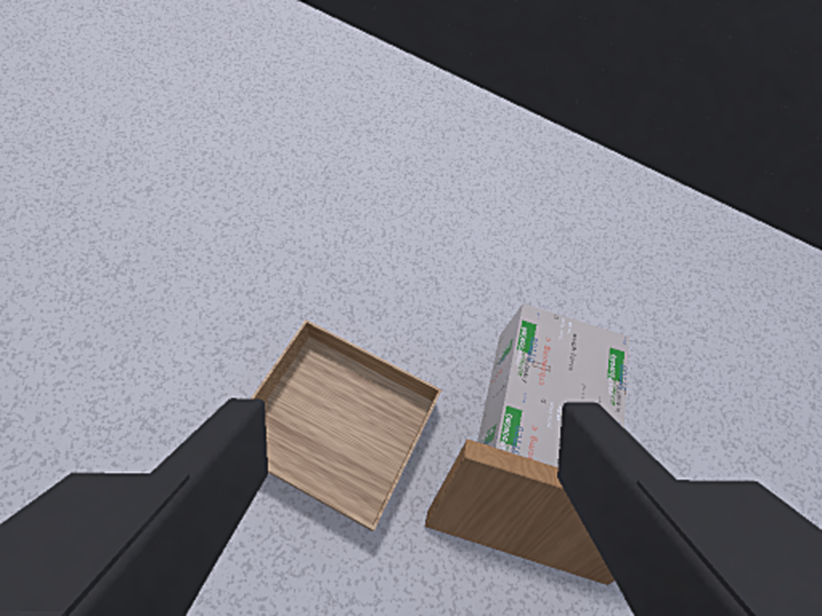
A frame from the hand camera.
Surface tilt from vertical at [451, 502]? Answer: 20°
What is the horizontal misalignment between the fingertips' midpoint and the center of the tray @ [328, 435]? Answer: 2.0 inches
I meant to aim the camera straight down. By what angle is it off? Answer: 28°
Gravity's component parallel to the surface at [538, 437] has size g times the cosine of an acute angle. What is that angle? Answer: 90°
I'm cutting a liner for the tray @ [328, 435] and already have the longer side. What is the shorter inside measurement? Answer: 3.3 inches
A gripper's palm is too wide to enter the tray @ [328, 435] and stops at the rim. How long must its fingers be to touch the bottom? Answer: 0.9 inches
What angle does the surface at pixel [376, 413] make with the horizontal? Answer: 0°
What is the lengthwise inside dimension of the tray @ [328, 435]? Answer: 3.6 inches
